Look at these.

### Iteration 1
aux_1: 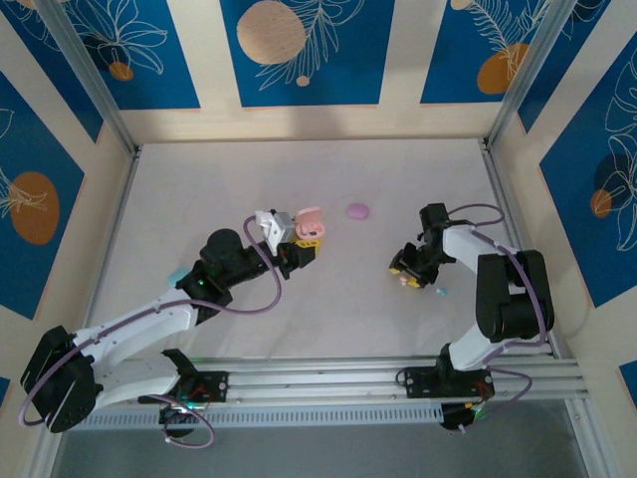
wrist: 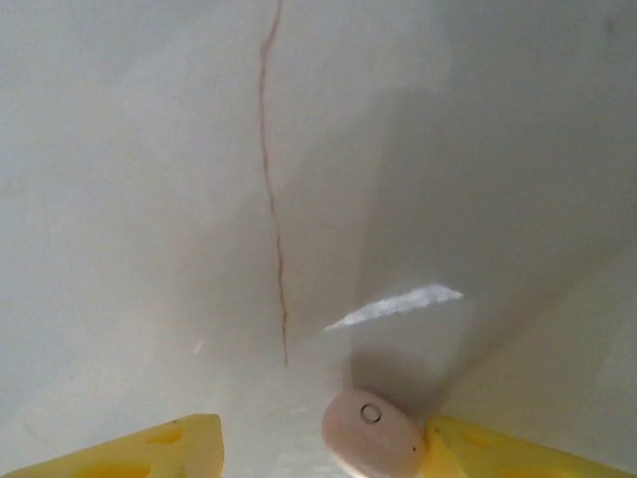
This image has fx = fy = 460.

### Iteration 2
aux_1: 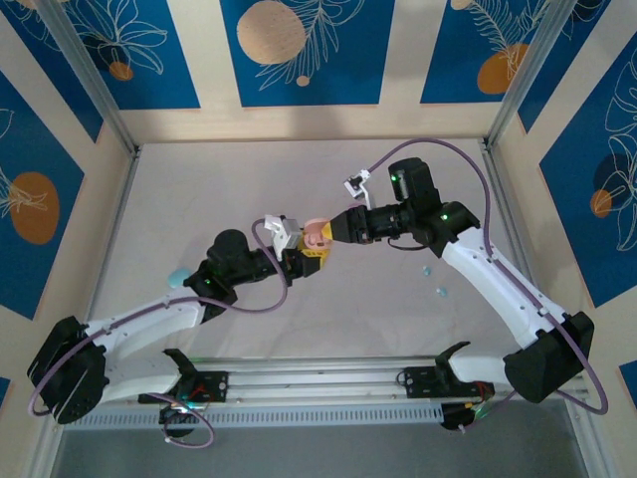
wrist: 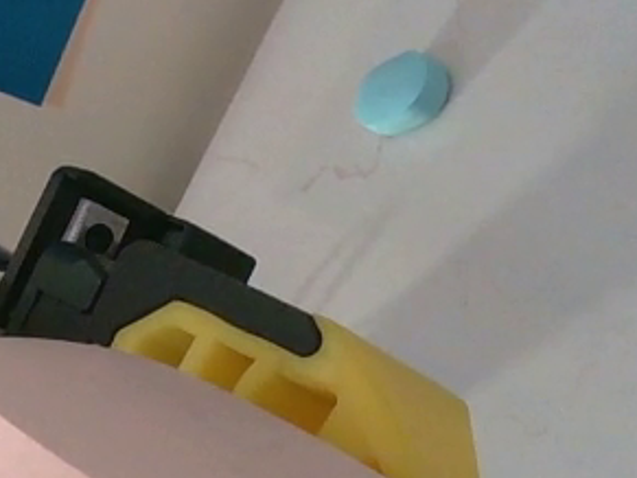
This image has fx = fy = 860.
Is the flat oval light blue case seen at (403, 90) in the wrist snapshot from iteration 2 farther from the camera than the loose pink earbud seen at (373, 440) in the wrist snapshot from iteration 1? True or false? True.
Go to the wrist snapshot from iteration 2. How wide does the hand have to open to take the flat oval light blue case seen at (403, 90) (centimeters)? 5.7
